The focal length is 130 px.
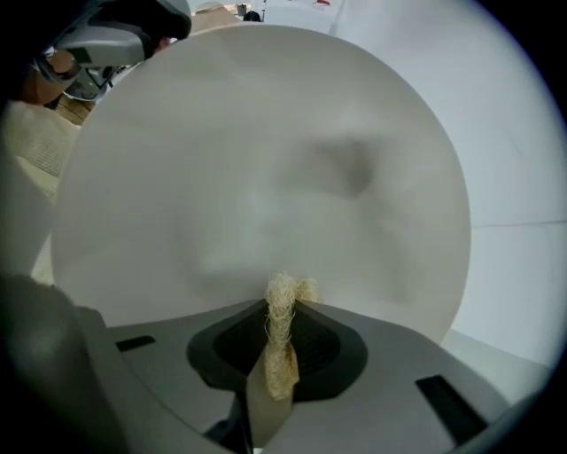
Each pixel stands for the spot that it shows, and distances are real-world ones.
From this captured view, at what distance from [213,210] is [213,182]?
2.9 cm

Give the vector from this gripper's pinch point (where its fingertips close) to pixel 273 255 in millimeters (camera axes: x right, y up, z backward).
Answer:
(-1, 30, -15)

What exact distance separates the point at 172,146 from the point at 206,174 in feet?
0.222

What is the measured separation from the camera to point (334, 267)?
0.393 feet

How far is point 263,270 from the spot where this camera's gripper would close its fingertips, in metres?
0.023

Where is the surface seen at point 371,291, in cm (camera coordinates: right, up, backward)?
(9.0, -6.1, -11.3)

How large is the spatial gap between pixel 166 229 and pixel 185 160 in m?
0.078

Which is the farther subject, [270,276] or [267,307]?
[270,276]

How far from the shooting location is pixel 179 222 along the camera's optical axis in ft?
0.395

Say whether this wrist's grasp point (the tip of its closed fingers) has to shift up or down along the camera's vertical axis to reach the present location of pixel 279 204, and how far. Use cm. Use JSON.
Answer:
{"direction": "up", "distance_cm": 7.7}

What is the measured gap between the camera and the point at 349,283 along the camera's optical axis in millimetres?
115

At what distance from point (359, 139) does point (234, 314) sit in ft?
0.609

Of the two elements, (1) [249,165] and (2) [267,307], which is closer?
(2) [267,307]

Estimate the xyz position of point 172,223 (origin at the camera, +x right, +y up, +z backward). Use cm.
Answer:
(-11.7, 0.8, -12.0)

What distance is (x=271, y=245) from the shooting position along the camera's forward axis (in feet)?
0.398

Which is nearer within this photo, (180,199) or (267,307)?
(267,307)

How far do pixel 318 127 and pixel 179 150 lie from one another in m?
0.156

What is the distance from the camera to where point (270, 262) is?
121 mm

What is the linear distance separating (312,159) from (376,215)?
0.085 metres

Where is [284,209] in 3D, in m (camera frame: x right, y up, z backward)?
(0.002, 0.019, -0.123)

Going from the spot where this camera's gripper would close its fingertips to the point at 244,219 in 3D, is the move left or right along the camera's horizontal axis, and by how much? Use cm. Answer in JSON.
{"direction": "left", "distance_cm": 2.8}

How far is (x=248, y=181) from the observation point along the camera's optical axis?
0.122m

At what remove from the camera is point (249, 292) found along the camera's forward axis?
4.75 inches

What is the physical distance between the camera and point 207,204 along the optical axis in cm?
12.0

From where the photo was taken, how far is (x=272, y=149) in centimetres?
12.3
